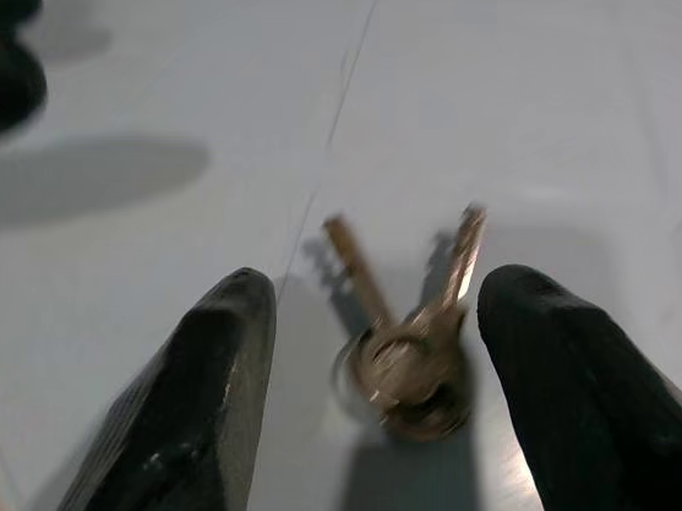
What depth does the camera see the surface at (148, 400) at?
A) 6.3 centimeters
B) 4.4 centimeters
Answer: A
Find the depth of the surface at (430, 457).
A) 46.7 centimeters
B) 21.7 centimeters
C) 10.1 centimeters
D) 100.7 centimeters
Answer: C
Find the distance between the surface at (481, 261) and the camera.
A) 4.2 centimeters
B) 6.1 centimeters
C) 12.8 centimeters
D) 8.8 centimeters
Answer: C
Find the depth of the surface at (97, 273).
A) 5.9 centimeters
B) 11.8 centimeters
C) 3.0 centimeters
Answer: B
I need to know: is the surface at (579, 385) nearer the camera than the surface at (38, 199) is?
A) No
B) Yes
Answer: B
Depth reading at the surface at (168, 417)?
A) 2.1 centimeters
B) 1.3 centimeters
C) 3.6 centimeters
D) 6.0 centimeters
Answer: D
